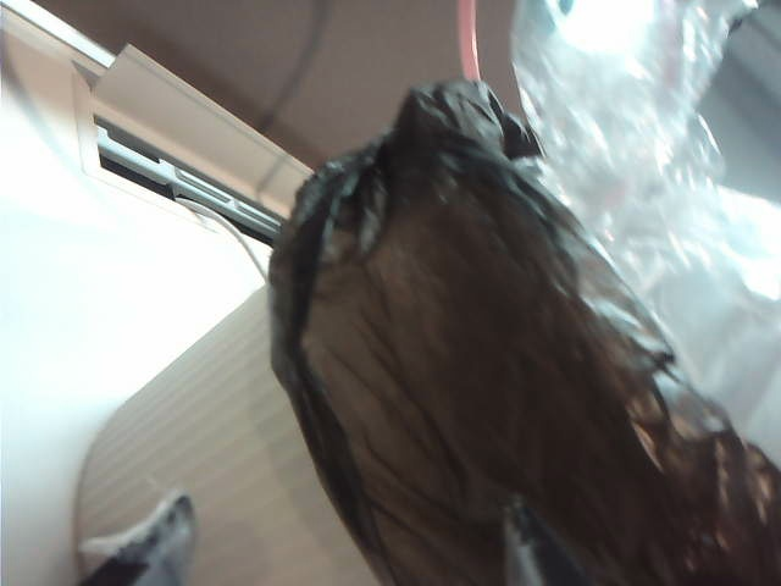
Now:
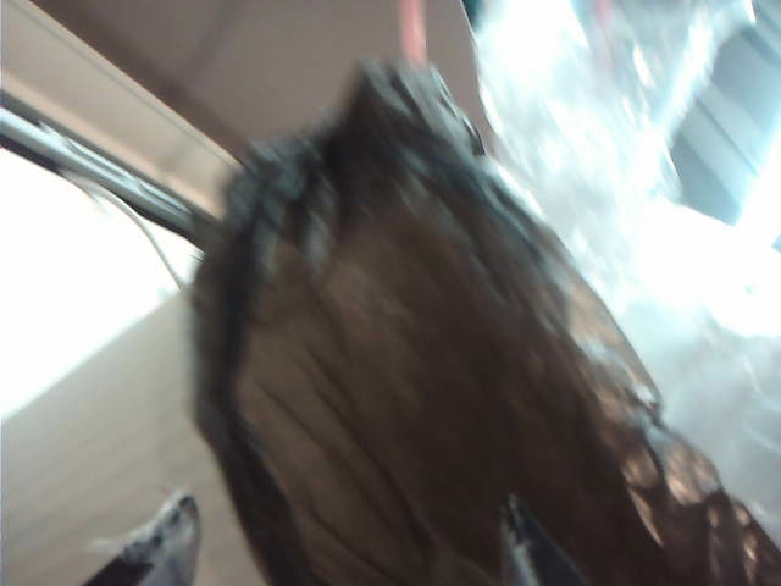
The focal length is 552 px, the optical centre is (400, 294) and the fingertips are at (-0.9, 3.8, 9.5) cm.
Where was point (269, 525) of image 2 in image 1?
[330, 449]
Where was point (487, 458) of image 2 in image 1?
[509, 398]
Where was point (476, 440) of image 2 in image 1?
[499, 383]
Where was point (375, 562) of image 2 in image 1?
[422, 490]
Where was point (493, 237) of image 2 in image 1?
[512, 218]
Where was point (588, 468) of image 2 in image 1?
[595, 405]
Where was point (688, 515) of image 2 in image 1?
[690, 448]
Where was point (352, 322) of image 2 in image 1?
[394, 291]
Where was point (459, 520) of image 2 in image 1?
[487, 451]
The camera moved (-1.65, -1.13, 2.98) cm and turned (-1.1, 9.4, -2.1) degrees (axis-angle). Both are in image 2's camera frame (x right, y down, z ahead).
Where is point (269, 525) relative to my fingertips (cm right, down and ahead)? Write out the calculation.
Match in image 1: (330, 449)
Lens distortion: small
Corrected for the turn = (330, 449) rotated by (1.1, -9.4, 2.1) degrees = (230, 439)
Parallax in y = 439 - 525 = -86 px
Pixels from centre = 439 - 294 = 145 px
Depth = (focal length * move down - pixels from centre * move ahead) / parallax = (552 * (-1.13) - 145 * 2.98) / (-86) = (-623.76 - 432.1) / (-86) = -1055.86 / (-86) = 12.3 cm
Right of the camera = (x - centre x) * depth / focal length = (269 - 400) * 12.3 / 552 = -2.9 cm
Down from the camera = (y - centre y) * depth / focal length = (525 - 294) * 12.3 / 552 = 5.1 cm
Offset = (right, down, depth) - fingertips = (-2.9, 5.1, 12.3) - (-0.9, 3.8, 9.5) = (-2.0, 1.3, 2.8) cm
Between the fingers? no
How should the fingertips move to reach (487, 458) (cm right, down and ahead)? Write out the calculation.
Match in image 1: (509, 398)
Lens distortion: small
Corrected for the turn = (509, 398) rotated by (1.1, -9.4, 2.1) degrees = (413, 387)
Parallax in x = 413 - 487 = -74 px
Pixels from centre = 413 - 400 = 13 px
Depth = (focal length * move right - pixels from centre * move ahead) / parallax = (552 * (-1.65) - 13 * 2.98) / (-74) = (-910.8 - 38.74) / (-74) = -949.54 / (-74) = 12.8 cm
Right of the camera = (x - centre x) * depth / focal length = (487 - 400) * 12.8 / 552 = 2.0 cm
Down from the camera = (y - centre y) * depth / focal length = (458 - 294) * 12.8 / 552 = 3.8 cm
Offset = (right, down, depth) - fingertips = (2.0, 3.8, 12.8) - (-0.9, 3.8, 9.5) = (2.9, 0.0, 3.3) cm
Between the fingers? no
